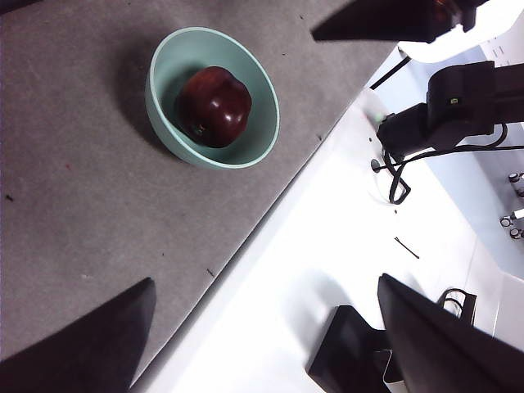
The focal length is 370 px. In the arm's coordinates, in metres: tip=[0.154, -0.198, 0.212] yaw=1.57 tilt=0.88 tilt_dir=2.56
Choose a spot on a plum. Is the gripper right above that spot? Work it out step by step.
Plum: pixel (214, 107)
Spot straight below the gripper: (122, 311)
Offset right in the image ≈ 0.039 m
Offset up in the image ≈ 0.159 m
Image right, in the arm's axes = (cos(yaw), sin(yaw)) = (cos(1.57), sin(1.57)) = (0.001, 1.000)
Image up, in the arm's axes = (-sin(yaw), cos(yaw)) = (-1.000, 0.001)
Move = offset right × image right + offset up × image up = 0.039 × (0.001, 1.000) + 0.159 × (-1.000, 0.001) = (-0.159, 0.039) m
Target = tip + move = (0.154, -0.198) + (-0.159, 0.039) = (-0.005, -0.159) m
Distance to move = √((-0.159)² + 0.039²) = 0.164 m
Lined up (within 0.02 m)? 0.164 ≥ 0.02, so no
